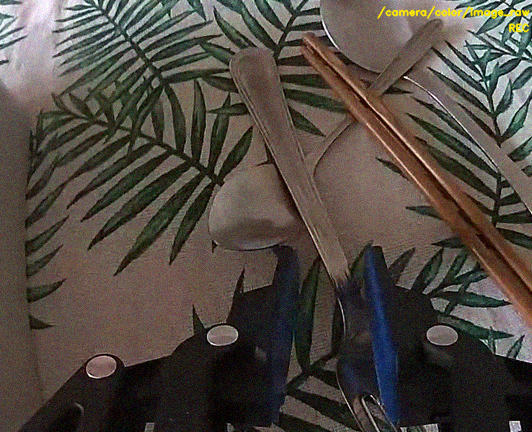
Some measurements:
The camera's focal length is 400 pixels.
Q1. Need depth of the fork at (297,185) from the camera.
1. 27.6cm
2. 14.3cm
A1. 2. 14.3cm

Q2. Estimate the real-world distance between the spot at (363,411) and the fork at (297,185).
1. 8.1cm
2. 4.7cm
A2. 1. 8.1cm

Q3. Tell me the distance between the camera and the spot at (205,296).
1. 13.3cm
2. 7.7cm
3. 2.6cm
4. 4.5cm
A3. 1. 13.3cm

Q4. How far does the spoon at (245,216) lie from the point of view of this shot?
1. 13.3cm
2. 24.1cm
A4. 1. 13.3cm

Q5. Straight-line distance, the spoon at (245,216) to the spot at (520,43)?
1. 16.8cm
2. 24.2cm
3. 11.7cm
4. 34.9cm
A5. 1. 16.8cm

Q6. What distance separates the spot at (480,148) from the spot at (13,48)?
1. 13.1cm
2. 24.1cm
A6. 2. 24.1cm

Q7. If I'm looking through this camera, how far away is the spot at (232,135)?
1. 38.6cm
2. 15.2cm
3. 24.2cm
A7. 2. 15.2cm

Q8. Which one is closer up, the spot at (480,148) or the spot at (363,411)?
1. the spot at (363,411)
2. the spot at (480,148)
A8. 1. the spot at (363,411)

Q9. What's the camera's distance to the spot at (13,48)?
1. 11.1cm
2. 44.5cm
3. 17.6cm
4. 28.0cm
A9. 3. 17.6cm

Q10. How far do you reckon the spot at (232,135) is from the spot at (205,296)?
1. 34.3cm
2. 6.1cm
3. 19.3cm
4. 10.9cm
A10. 2. 6.1cm

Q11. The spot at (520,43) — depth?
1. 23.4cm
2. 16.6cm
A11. 2. 16.6cm

